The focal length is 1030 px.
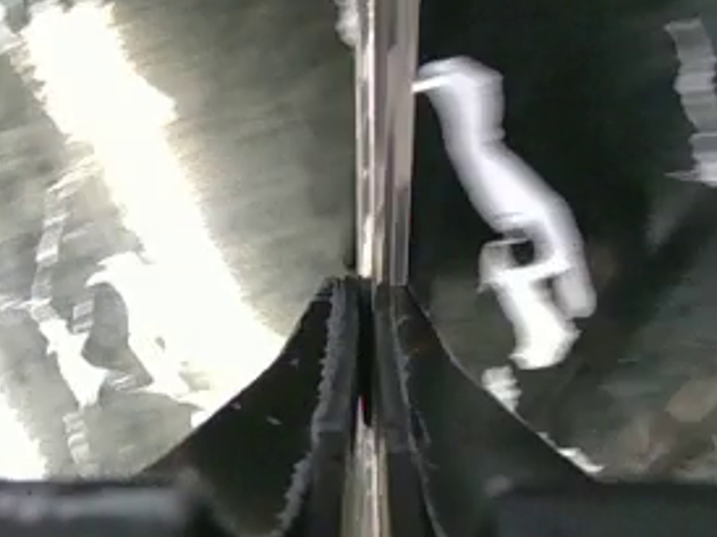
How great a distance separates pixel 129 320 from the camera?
16.7 centimetres

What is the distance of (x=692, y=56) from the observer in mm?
136

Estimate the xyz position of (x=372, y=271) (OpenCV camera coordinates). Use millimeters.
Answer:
(2, 0, 156)

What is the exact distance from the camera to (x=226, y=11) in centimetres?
14.0

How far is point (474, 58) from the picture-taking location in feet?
0.458

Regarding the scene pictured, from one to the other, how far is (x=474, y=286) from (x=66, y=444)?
7.7 centimetres

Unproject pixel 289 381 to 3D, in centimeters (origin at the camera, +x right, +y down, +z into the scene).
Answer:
(-0.7, 1.1, 10.6)

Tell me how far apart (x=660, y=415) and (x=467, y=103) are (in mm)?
61

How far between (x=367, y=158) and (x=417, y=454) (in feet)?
0.224

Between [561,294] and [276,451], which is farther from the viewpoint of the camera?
[561,294]

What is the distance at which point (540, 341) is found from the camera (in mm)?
161

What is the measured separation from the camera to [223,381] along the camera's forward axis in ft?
0.562

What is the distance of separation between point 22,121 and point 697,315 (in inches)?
4.16

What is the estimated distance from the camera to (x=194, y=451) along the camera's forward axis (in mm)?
89

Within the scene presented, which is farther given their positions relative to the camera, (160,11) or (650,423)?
(650,423)

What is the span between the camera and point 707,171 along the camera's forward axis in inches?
5.69

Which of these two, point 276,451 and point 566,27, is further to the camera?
point 566,27

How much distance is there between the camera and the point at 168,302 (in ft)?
0.540

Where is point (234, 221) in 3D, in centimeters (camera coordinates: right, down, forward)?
(-1.9, -0.7, 15.6)

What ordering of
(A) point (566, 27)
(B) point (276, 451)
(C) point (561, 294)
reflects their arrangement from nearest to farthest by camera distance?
(B) point (276, 451), (A) point (566, 27), (C) point (561, 294)

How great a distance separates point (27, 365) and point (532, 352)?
83 millimetres

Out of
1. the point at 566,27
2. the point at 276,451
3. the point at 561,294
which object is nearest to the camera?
the point at 276,451
